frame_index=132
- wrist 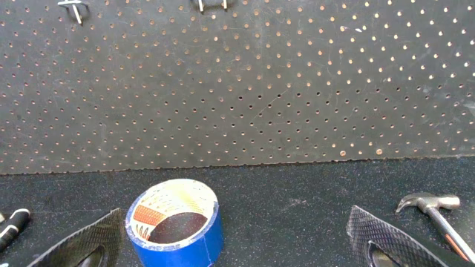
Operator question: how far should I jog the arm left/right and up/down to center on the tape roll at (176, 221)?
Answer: Left by 7.7 cm and down by 16.3 cm
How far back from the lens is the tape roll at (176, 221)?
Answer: 30.1 cm
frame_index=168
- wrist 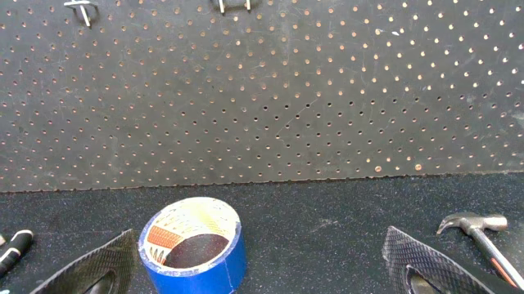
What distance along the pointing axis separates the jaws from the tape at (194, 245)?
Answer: 13.8 cm
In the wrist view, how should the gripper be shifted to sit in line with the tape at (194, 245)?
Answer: Left by 7.7 cm and down by 16.4 cm
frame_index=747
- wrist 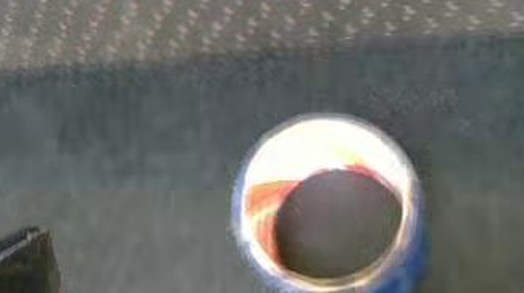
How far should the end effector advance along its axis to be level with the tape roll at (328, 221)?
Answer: 15.7 cm
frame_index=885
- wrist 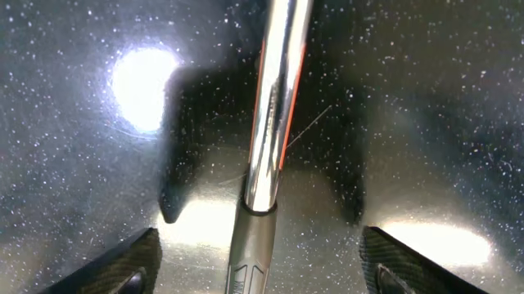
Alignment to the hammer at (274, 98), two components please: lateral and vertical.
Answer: Right by 0.4 cm and up by 5.2 cm
